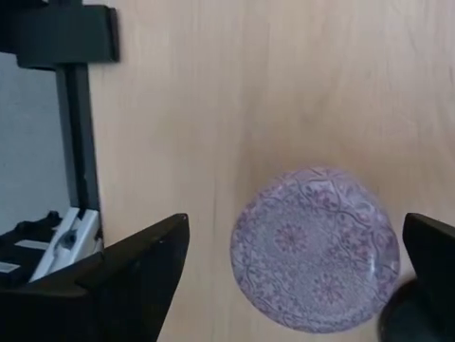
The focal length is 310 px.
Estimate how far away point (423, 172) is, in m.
0.13
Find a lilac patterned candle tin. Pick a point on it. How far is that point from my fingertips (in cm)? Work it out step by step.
Where the fingertips would meet: at (294, 225), depth ≈ 10.9 cm
Lilac patterned candle tin: at (315, 245), depth ≈ 11.0 cm
Ahead = object depth - fingertip depth = 11.0 - 10.9 = 0.1 cm
Right of the fingertips ≈ 0.7 cm
Down from the fingertips ≈ 0.7 cm
Straight-line distance = sqrt(ahead^2 + right^2 + down^2) = sqrt(0.1^2 + 0.7^2 + 0.7^2) = 1.0 cm
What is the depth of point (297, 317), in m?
0.11
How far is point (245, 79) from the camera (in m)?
0.14
